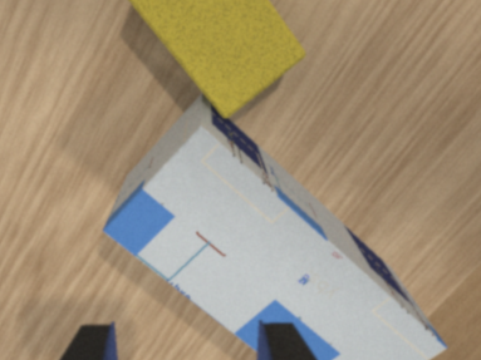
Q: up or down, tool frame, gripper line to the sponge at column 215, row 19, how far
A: About 0.053 m up.
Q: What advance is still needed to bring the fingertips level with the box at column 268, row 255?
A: It's 0.157 m.
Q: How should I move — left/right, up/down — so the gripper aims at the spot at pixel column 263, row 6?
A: Correction is 0.044 m to the right and 0.059 m up.
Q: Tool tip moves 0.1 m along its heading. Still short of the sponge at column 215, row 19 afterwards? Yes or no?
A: Yes
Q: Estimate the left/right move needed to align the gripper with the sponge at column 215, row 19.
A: For the sponge at column 215, row 19: 0.018 m to the right.
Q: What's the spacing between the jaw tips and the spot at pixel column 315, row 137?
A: Approximately 0.266 m.
